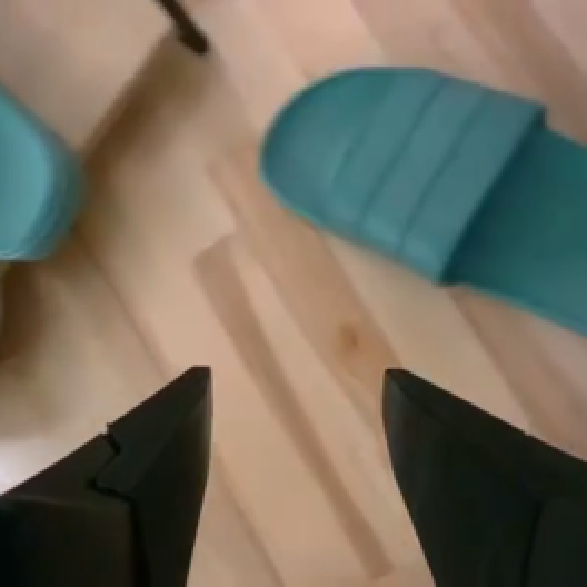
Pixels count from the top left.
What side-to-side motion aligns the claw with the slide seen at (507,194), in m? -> 0.123 meters right
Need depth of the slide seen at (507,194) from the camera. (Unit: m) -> 0.273 meters
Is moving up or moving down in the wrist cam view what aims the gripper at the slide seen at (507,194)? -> up
